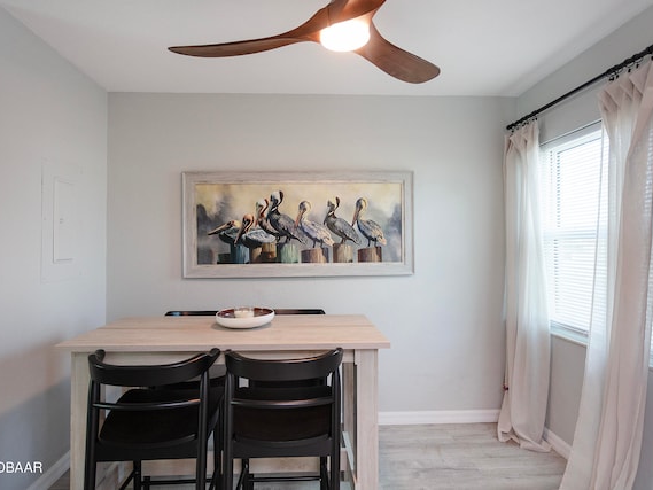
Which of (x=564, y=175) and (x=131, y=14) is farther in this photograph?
(x=564, y=175)

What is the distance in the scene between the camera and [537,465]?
91.5 inches

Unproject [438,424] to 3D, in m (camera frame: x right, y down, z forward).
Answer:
(0.88, 1.41, 2.85)

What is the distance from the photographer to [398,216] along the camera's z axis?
9.42 ft

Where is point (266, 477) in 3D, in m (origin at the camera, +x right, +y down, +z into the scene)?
(-0.34, 1.32, 2.04)

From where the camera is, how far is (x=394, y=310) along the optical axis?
2881 millimetres

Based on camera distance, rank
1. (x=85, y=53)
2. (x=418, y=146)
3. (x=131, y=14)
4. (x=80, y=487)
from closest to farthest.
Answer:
(x=80, y=487) < (x=131, y=14) < (x=85, y=53) < (x=418, y=146)

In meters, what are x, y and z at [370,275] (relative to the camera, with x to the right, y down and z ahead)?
(0.34, 0.24, 2.85)

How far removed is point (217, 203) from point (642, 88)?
2.59 m

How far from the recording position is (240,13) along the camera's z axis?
1.85 metres

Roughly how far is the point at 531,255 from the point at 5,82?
3293 millimetres

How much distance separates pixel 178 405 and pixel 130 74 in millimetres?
2260

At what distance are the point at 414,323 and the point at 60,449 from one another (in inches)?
101

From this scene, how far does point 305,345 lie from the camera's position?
163cm

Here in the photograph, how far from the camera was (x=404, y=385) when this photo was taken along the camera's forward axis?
9.45 feet

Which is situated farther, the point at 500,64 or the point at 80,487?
the point at 500,64

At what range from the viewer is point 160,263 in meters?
2.77

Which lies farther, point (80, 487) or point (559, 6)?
point (559, 6)

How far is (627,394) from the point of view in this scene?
5.65 ft

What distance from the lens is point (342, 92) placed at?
282cm

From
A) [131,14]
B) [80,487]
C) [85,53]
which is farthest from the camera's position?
[85,53]

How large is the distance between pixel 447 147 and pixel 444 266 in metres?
0.96

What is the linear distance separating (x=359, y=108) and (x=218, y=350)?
215cm
